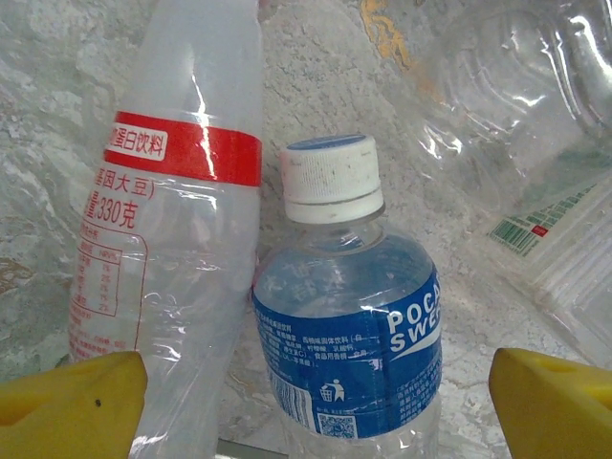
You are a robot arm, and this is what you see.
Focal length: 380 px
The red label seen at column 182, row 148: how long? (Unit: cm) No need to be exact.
Probably 4 centimeters.

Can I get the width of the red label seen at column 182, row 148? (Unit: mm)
About 14 millimeters across.

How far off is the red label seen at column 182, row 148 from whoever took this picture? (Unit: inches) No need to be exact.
About 4 inches.

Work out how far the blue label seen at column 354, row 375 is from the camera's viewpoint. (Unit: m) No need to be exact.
It's roughly 0.11 meters from the lens.

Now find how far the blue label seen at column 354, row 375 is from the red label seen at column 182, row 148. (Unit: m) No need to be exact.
Roughly 0.08 meters in a straight line.

